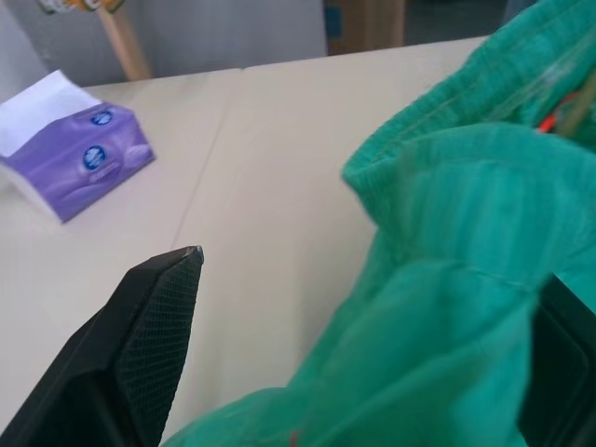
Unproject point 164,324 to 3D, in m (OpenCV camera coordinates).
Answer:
(-0.028, 0.021, 0.074)

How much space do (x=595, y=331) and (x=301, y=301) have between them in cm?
18.8

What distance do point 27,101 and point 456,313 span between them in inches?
17.51

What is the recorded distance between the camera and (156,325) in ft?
0.233

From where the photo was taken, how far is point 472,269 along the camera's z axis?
0.205ft

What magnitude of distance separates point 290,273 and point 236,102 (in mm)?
304

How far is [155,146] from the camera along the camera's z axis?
1.389 feet

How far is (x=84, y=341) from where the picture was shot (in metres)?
0.061

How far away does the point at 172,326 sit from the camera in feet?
0.259

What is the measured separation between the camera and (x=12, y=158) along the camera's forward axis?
318 mm

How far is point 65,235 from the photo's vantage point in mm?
329

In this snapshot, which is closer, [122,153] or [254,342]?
[254,342]

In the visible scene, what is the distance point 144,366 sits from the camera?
0.066 m

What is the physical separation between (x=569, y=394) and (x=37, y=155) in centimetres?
39.2

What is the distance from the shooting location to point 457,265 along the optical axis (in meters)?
0.064

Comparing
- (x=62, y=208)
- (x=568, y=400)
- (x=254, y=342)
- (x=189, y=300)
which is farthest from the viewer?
(x=62, y=208)

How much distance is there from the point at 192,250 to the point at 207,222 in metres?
0.222

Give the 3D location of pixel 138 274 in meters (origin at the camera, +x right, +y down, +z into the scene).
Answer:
(-0.034, 0.010, 0.076)

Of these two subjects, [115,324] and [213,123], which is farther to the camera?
[213,123]

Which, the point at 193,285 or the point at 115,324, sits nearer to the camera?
the point at 115,324

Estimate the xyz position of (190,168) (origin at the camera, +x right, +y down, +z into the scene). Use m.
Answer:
(-0.113, -0.059, 0.378)

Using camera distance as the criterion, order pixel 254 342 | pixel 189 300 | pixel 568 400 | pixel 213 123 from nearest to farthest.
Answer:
pixel 568 400 < pixel 189 300 < pixel 254 342 < pixel 213 123
